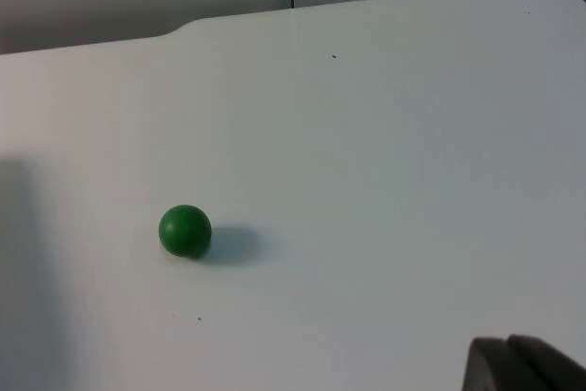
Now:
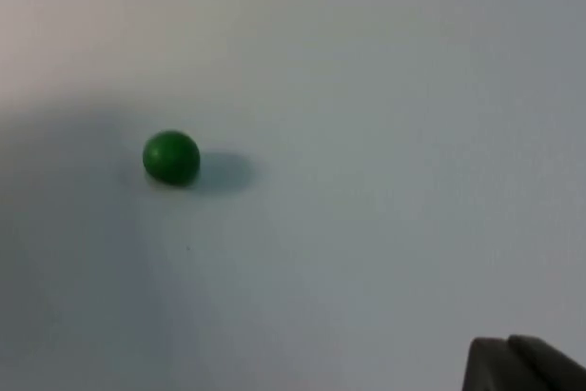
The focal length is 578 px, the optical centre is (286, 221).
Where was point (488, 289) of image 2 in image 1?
hidden
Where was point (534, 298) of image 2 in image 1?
hidden
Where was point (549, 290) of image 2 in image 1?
hidden
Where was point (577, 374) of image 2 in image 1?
on the gripper
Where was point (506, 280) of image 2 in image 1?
hidden
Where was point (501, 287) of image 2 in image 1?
hidden
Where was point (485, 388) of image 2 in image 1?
on the gripper
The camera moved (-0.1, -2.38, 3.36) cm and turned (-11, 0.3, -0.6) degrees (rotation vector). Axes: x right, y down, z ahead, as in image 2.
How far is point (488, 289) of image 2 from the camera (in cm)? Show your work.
In image 1: hidden, so can't triangulate
Depth by eye ≈ 32.8 cm
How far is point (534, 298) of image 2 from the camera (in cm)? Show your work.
In image 1: hidden, so can't triangulate
Depth by eye ≈ 32.7 cm
